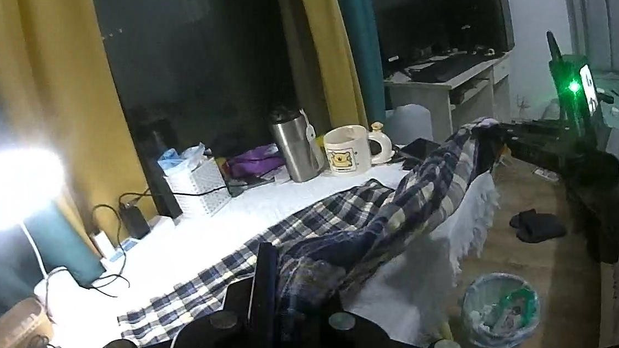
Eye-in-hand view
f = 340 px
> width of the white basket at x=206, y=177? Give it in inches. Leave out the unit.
4.4
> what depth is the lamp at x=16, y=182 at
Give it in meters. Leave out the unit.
0.392
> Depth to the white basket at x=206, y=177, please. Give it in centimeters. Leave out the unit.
70.9
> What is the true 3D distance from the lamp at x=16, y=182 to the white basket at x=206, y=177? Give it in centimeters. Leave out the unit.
39.5
